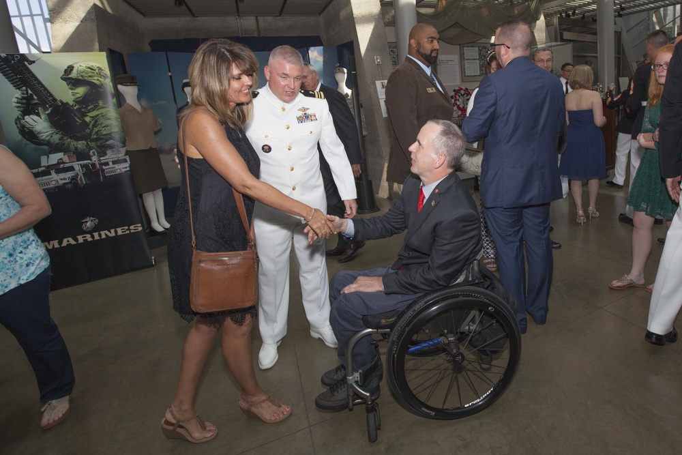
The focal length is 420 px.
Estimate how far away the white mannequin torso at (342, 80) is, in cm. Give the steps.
Endpoints: (339, 65), (346, 96)
Real size ≈ 41.3 cm
Size in pixels = √((346 - 339)² + (96 - 65)²) = 32 px
Depth = focal length × real size / size in pixels = 420 × 41.3 / 32 = 542.1 cm
